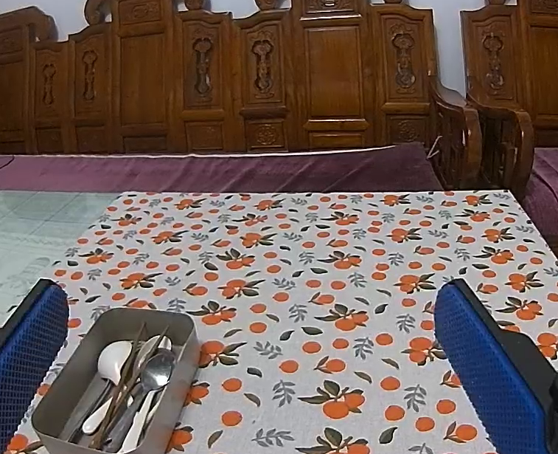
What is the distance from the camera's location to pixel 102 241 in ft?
2.587

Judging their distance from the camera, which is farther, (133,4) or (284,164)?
(133,4)

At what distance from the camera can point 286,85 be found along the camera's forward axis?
4.891 ft

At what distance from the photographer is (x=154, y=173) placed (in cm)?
140.0

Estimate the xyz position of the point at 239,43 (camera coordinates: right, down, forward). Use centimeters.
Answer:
(-13.6, -63.6, 148.6)

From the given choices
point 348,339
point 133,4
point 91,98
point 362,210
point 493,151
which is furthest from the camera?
point 91,98

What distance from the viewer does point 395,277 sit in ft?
2.109

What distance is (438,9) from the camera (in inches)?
53.63

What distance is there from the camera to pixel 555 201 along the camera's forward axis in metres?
0.949

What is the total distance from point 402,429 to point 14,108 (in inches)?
77.02

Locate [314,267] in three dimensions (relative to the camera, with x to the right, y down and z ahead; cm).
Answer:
(5.3, 6.2, 68.3)

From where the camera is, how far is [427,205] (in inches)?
32.84

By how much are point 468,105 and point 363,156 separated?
437mm

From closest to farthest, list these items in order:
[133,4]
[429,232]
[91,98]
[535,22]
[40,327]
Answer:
[40,327] → [429,232] → [535,22] → [133,4] → [91,98]

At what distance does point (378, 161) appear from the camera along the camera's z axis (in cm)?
134.0

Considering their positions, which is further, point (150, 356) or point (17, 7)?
point (17, 7)

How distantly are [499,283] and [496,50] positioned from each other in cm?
108.1

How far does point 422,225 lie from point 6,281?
2.377 ft

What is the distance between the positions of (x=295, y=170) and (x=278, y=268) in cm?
69.8

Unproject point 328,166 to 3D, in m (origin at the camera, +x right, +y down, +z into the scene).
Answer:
(0.147, -0.177, 1.336)

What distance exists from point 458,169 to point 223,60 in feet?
2.983

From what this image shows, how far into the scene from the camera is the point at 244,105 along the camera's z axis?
5.020ft
